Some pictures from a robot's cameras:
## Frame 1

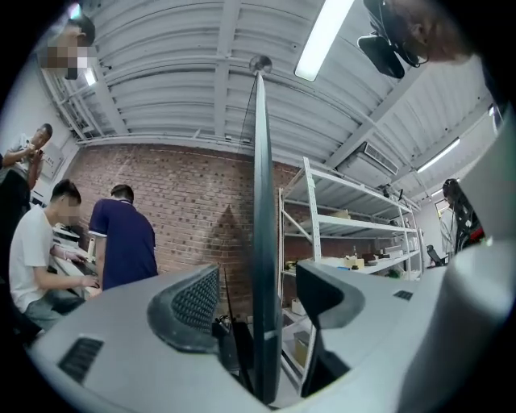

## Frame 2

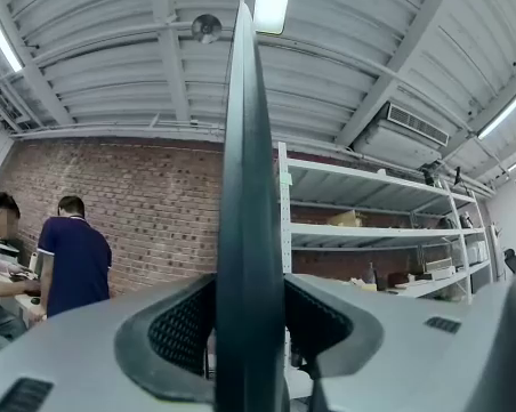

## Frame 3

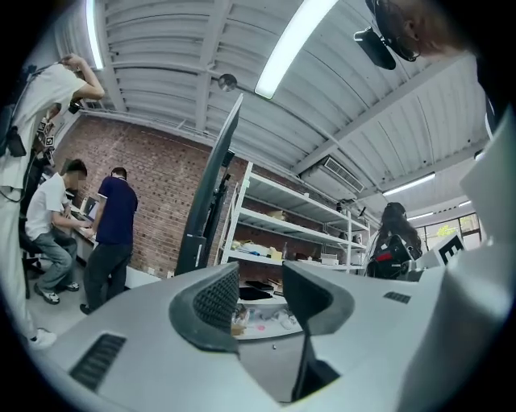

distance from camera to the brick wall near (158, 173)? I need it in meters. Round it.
1.5 m
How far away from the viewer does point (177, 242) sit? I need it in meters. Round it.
1.4 m
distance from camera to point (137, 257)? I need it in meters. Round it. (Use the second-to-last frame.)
1.3 m
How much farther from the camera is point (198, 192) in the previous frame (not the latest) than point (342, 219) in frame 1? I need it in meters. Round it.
0.7 m
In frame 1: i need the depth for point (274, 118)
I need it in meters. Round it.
1.5 m
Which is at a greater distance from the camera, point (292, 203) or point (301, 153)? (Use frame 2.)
point (301, 153)
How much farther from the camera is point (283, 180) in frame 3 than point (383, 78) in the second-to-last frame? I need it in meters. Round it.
1.1 m
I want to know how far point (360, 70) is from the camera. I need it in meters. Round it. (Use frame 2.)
1.3 m
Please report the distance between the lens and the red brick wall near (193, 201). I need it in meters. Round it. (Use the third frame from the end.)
1.3 m
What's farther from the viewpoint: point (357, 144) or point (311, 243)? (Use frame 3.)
point (311, 243)
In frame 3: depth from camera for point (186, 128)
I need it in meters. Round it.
1.7 m
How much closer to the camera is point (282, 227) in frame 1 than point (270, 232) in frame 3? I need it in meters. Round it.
0.6 m
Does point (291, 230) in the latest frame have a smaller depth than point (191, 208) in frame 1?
no
